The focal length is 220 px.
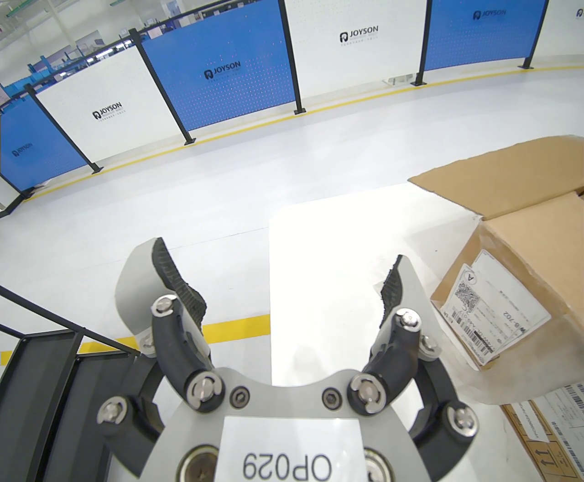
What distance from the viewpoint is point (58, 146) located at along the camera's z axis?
8.237ft

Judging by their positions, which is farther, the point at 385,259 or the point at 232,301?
the point at 232,301

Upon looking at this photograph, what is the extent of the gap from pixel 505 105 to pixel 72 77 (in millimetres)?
4233

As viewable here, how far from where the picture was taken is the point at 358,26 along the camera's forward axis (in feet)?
6.42

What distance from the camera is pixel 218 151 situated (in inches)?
89.57

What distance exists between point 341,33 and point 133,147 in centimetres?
268.1

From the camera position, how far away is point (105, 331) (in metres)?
1.20

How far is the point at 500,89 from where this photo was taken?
1918mm

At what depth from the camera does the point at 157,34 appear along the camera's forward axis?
77.37 inches

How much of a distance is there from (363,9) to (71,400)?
3.53 m

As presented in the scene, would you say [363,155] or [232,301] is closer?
[232,301]

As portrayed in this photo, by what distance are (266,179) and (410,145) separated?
3.748 feet

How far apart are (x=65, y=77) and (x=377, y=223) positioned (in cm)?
346.9

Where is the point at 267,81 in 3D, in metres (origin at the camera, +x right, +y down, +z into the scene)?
(-0.171, -1.757, 2.275)

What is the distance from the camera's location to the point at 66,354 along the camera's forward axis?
29.46 inches

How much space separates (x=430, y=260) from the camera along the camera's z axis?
35.5 cm

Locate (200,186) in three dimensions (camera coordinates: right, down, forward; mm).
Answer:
(-735, -528, 1931)

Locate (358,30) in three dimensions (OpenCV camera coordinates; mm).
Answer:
(734, -2090, 1982)

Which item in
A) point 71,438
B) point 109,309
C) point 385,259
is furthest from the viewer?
point 109,309

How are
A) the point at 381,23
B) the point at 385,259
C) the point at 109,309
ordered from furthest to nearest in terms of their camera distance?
1. the point at 381,23
2. the point at 109,309
3. the point at 385,259

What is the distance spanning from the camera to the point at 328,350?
0.30 metres

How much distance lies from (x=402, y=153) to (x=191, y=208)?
1.69 meters
